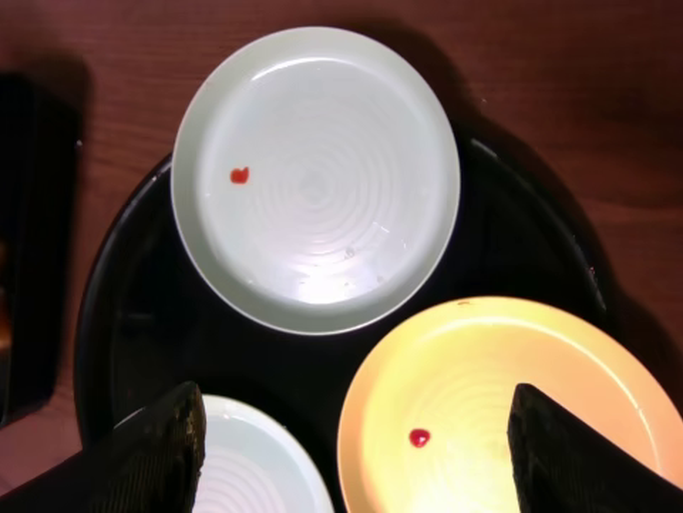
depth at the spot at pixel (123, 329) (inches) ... 14
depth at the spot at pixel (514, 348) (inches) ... 10
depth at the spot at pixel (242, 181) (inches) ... 12
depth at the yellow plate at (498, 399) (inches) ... 11
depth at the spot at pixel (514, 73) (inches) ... 11
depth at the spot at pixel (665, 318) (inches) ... 10
